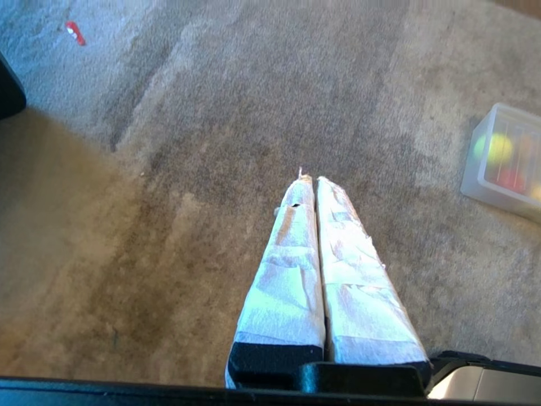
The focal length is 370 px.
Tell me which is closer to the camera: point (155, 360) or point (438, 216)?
point (155, 360)

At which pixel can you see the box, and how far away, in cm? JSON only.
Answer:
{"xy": [527, 208], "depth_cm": 68.7}

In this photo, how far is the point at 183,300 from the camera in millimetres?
631

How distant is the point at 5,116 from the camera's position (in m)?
0.703

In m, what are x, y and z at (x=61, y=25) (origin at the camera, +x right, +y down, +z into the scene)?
(-0.442, -0.374, 0.778)

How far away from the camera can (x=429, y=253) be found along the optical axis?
27.07 inches

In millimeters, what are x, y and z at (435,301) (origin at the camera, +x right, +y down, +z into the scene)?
(304, 183, 663)

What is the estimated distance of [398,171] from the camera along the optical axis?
2.400 feet

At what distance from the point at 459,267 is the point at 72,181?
2.444 ft

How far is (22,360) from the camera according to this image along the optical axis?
1.930 feet

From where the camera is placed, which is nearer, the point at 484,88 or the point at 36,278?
the point at 36,278

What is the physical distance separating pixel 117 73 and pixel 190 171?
264 millimetres

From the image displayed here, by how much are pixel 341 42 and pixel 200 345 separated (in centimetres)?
69.2

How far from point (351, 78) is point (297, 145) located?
0.204 m

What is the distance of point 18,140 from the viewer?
2.287 ft

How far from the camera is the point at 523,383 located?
1.292ft

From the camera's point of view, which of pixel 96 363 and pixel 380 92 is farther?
pixel 380 92

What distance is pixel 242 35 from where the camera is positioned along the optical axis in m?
0.802
